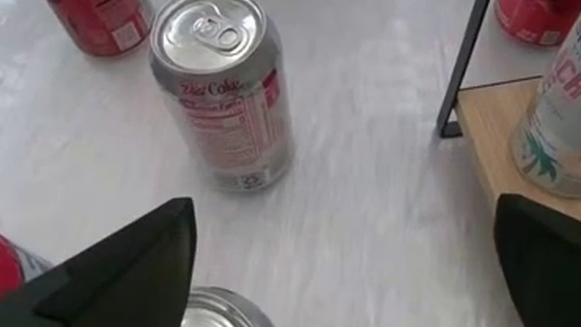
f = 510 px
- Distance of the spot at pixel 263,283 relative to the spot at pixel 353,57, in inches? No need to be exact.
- About 7 in.
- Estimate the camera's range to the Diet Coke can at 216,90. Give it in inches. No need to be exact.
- About 9 in.
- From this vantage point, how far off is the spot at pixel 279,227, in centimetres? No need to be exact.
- About 32 cm.
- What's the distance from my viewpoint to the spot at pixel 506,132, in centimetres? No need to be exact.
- About 29 cm.
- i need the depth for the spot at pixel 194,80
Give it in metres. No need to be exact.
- About 0.23 m.
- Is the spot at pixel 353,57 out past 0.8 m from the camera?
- No.
